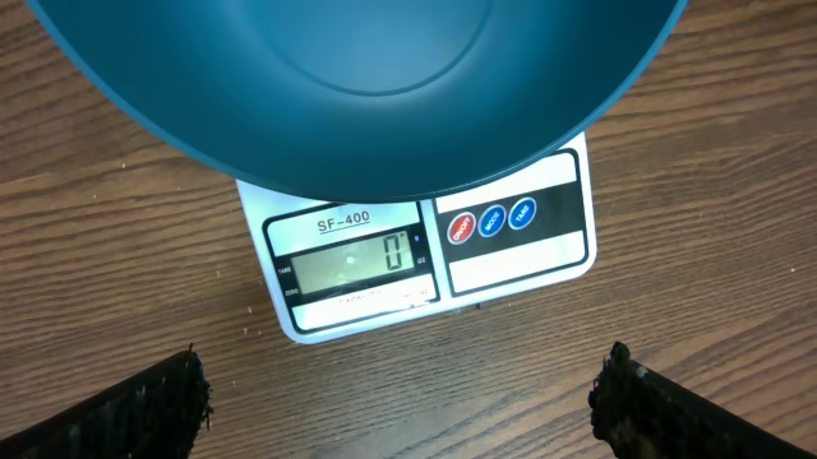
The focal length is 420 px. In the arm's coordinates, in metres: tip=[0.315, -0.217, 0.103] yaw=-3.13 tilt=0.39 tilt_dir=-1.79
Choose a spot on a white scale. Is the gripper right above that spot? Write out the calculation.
White scale: at (373, 265)
Going straight down, the gripper lands at: (389, 289)
Offset right in the picture ≈ -0.007 m
Offset up in the picture ≈ 0.010 m
Picture right, in the arm's axes = (cos(yaw), sin(yaw)) = (cos(-3.13), sin(-3.13)) = (-1.000, -0.012)
Picture up, in the arm's axes = (-sin(yaw), cos(yaw)) = (0.012, -1.000)
Move = offset right * picture right + offset up * picture up = -0.007 * (-1.000, -0.012) + 0.010 * (0.012, -1.000) = (0.007, -0.010) m
Target = tip + move = (0.315, -0.217) + (0.007, -0.010) = (0.322, -0.227) m
Distance to move = sqrt(0.007^2 + (-0.010)^2) = 0.012 m
Lined up (within 0.02 m)? 0.012 < 0.02, so yes
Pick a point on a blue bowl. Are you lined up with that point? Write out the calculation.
Blue bowl: at (352, 101)
Going straight down, the gripper lands at: (389, 289)
Offset right in the picture ≈ -0.015 m
Offset up in the picture ≈ 0.081 m
Picture right, in the arm's axes = (cos(yaw), sin(yaw)) = (cos(-3.13), sin(-3.13)) = (-1.000, -0.012)
Picture up, in the arm's axes = (-sin(yaw), cos(yaw)) = (0.012, -1.000)
Move = offset right * picture right + offset up * picture up = -0.015 * (-1.000, -0.012) + 0.081 * (0.012, -1.000) = (0.016, -0.081) m
Target = tip + move = (0.315, -0.217) + (0.016, -0.081) = (0.331, -0.298) m
Distance to move = sqrt(0.016^2 + (-0.081)^2) = 0.083 m
Lined up (within 0.02 m)? 0.083 >= 0.02, so no
